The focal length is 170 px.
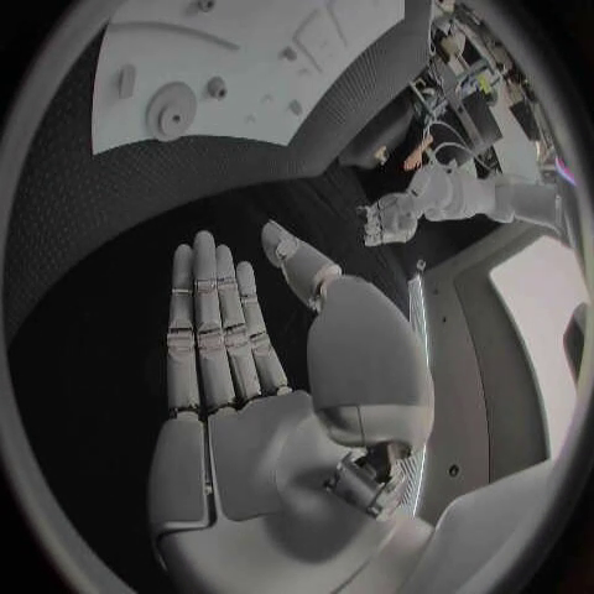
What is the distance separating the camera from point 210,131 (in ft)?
0.61

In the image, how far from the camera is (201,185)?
270 mm

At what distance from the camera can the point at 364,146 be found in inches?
41.27

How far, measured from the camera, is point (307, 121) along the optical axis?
12.73 inches

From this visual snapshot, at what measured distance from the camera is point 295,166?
1.624 ft

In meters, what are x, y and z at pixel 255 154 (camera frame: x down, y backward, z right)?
(-0.255, -0.315, -0.082)

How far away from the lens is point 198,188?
0.27m

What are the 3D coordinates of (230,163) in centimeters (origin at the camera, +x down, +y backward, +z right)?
(-21.9, -28.7, -12.6)

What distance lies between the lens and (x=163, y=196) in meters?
0.21

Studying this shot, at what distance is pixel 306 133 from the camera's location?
36.3cm

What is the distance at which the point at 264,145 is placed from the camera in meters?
0.31
